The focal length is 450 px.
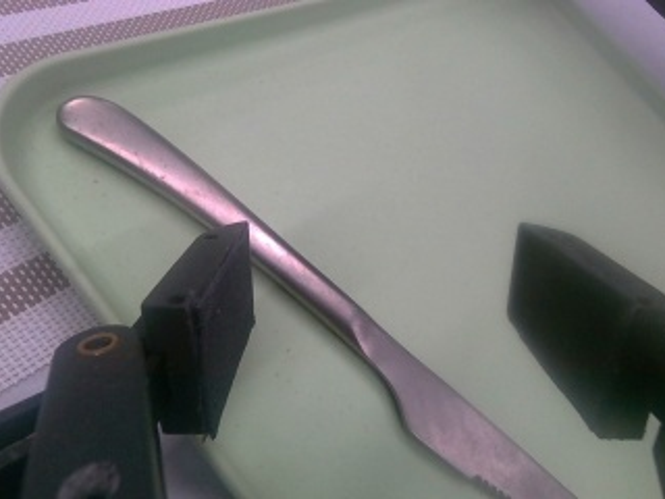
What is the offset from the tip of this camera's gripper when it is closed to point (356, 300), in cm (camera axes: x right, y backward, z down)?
(-0.3, -3.5, 1.0)

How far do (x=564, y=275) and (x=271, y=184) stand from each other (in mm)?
100

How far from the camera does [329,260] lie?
15.0cm

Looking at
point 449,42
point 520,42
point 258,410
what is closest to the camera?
point 258,410

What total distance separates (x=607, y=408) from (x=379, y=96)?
160mm

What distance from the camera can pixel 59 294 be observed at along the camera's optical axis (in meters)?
0.12

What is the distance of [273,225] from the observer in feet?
0.48

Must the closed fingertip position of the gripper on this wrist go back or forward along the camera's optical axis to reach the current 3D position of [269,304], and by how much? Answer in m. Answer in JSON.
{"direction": "forward", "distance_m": 0.021}

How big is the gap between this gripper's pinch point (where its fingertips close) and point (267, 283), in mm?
39

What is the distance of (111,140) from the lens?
0.13 meters

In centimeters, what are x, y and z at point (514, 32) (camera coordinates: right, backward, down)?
(11.8, -28.9, -14.1)

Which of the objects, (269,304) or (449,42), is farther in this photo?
(449,42)

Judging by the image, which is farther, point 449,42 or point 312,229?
point 449,42

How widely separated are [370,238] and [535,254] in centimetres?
7.6

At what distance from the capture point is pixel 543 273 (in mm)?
89

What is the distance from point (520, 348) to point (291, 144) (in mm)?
114

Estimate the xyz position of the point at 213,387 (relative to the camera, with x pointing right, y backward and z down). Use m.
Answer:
(-0.021, -0.077, 0.024)

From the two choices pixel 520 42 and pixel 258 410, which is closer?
pixel 258 410

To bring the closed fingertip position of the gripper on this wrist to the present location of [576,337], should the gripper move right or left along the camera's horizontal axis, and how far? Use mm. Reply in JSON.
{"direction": "right", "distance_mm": 32}

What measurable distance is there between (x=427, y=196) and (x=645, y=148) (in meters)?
0.21

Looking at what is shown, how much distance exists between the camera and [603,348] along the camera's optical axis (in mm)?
73

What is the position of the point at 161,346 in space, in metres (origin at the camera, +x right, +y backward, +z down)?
(-0.027, -0.072, 0.015)

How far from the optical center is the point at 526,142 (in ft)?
0.77

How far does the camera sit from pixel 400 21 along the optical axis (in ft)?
0.77

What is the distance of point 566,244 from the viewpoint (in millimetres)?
87

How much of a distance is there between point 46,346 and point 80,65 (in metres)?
0.08

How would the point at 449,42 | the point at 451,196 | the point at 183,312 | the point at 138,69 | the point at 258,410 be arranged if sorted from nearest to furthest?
the point at 183,312
the point at 258,410
the point at 138,69
the point at 451,196
the point at 449,42
